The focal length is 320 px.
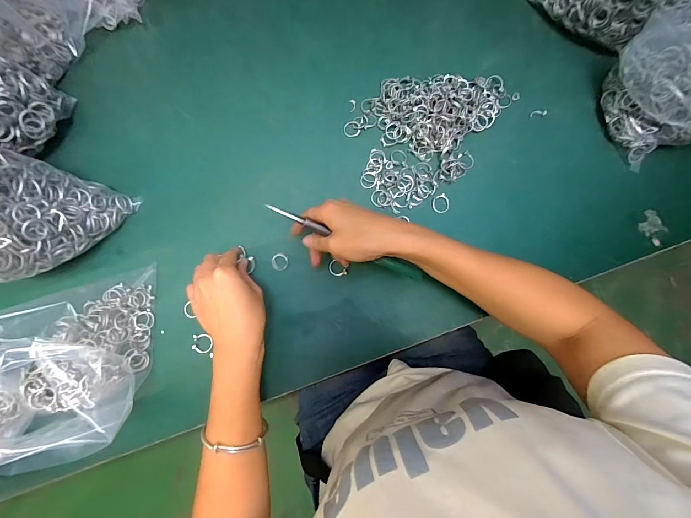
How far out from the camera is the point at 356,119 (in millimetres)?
435

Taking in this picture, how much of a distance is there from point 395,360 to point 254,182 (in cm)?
32.9

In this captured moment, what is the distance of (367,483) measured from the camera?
22.5 centimetres

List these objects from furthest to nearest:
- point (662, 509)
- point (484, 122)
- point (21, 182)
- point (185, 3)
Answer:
1. point (185, 3)
2. point (484, 122)
3. point (21, 182)
4. point (662, 509)

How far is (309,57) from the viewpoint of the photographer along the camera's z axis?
1.524ft

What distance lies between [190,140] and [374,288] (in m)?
0.323

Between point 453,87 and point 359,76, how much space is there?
13.2cm

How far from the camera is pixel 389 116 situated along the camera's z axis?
16.76 inches

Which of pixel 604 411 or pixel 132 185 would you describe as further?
pixel 132 185

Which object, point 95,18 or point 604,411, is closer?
point 604,411

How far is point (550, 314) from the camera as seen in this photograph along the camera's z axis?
11.59 inches

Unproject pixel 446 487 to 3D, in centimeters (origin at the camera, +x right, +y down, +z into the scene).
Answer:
(6.5, 14.7, 20.6)

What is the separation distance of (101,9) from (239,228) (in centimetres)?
36.0

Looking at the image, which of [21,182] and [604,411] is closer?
[604,411]

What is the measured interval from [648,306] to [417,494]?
4.457 feet

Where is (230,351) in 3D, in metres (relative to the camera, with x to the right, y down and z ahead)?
(-0.113, 0.090, 0.312)

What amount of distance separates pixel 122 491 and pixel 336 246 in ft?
4.224

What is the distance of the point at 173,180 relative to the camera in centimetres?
43.4

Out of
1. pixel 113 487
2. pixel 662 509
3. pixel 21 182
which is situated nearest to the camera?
pixel 662 509

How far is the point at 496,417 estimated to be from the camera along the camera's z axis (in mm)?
232

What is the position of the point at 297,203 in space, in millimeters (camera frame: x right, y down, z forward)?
(-62, -73, 418)

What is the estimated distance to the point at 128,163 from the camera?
43.5 centimetres

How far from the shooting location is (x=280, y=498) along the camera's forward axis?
1.581 feet
